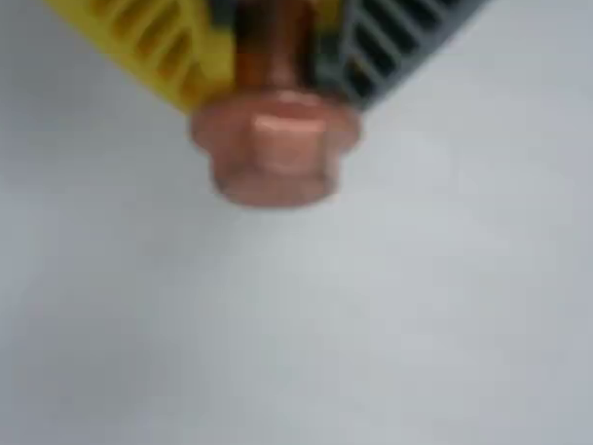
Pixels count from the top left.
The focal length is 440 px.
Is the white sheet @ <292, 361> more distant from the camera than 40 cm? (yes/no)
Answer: no
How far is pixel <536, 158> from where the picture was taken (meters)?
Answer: It's about 0.218 m away.
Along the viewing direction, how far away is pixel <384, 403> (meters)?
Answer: Looks like 0.170 m.
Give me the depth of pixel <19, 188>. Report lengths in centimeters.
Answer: The camera is 19.9 cm from pixel <19, 188>.
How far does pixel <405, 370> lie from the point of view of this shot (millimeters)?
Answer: That's 175 mm.
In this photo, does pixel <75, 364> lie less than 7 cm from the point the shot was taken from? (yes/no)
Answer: no
